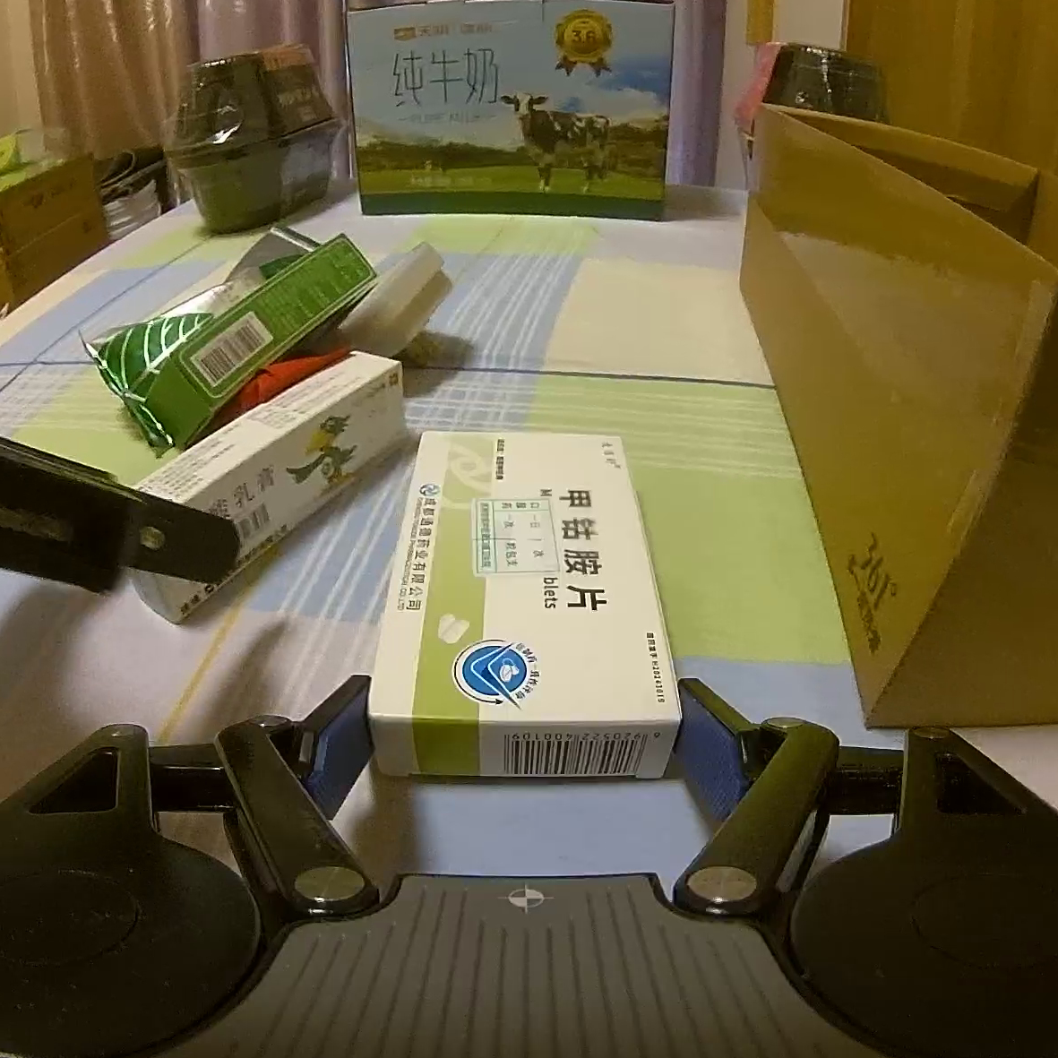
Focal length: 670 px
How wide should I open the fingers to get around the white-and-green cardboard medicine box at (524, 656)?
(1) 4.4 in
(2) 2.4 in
(2)
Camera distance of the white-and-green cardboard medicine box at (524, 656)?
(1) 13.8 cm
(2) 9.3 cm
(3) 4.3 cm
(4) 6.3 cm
(1)
